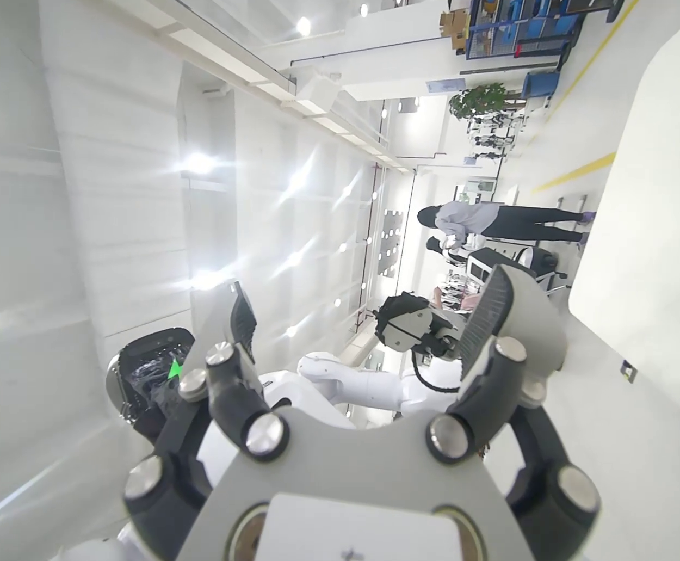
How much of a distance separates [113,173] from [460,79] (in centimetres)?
597.7

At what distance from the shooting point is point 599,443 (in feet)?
4.538

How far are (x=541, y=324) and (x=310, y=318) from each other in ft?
20.924

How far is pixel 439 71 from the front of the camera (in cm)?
407.0

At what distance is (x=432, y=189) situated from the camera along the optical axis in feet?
21.874

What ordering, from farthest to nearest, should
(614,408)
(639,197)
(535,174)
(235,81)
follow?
(235,81)
(535,174)
(614,408)
(639,197)

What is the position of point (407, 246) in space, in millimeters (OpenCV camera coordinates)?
(2088, -1064, 7141)

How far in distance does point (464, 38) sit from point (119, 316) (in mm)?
7236

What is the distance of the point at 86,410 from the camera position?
4.206 metres

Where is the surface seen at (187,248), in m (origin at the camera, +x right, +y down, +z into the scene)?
(-2.787, -0.613, 4.719)

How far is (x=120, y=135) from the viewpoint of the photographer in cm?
376.5

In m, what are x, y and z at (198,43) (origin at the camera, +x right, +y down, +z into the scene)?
(-2.268, -3.856, 3.880)

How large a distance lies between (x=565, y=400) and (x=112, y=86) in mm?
6532

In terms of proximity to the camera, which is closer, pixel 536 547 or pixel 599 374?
pixel 536 547

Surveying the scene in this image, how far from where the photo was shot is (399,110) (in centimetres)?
650.6

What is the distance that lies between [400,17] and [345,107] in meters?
2.218

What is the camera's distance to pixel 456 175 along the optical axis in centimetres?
623.7

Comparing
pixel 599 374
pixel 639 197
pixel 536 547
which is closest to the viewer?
pixel 536 547

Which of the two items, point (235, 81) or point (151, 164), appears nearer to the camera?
point (151, 164)

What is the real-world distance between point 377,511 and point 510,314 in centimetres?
6.5

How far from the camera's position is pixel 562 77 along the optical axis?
127.67 inches

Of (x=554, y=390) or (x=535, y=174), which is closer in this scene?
(x=554, y=390)

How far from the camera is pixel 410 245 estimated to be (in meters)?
7.094
